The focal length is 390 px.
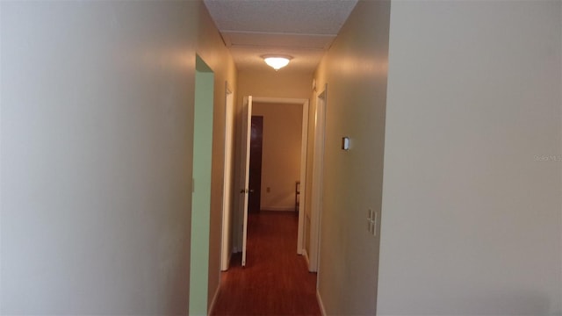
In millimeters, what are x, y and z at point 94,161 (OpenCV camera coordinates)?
(-501, 8, 1045)

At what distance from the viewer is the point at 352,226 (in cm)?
228

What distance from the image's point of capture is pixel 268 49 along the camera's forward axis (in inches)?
142

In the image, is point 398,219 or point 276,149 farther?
point 276,149

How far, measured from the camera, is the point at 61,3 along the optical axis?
2.86 ft

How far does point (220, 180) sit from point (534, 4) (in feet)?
8.47

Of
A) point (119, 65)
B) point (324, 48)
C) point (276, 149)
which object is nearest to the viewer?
point (119, 65)

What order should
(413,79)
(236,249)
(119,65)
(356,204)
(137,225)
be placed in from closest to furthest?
1. (119,65)
2. (137,225)
3. (413,79)
4. (356,204)
5. (236,249)

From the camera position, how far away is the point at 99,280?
111 cm

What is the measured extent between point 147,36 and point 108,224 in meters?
0.68

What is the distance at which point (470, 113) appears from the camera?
1.70 metres

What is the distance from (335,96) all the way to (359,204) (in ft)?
3.88

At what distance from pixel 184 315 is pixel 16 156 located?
1780 mm

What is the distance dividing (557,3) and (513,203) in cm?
89

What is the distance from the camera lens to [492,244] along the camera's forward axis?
5.73 feet

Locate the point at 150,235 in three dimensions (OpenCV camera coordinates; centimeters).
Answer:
(-52, 31, 156)

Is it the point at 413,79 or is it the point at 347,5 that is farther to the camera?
the point at 347,5

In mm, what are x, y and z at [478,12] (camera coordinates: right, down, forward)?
(853, -629, 1682)

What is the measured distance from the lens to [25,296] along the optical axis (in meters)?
0.80

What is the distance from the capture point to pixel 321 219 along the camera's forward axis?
3615 millimetres

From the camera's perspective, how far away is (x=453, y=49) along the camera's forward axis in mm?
1688

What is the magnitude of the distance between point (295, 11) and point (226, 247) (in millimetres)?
2666

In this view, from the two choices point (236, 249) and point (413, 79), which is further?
point (236, 249)
